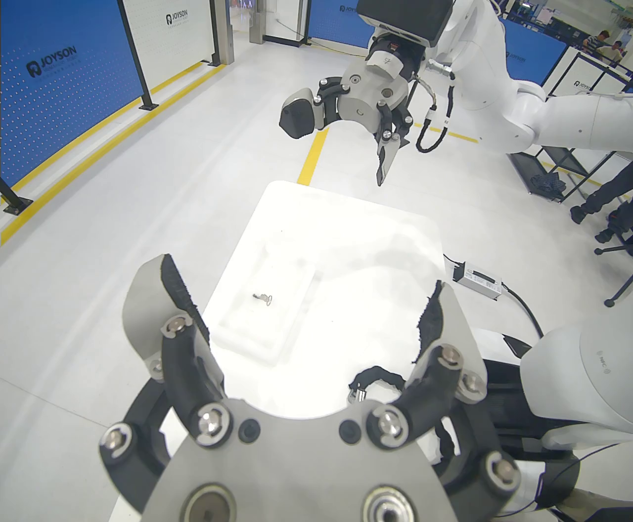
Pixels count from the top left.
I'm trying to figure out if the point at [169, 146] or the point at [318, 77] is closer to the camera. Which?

the point at [169, 146]

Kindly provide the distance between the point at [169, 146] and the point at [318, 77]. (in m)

2.43 m

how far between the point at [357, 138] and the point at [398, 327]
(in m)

2.28 m

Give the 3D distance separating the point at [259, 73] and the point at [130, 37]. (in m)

1.66 m

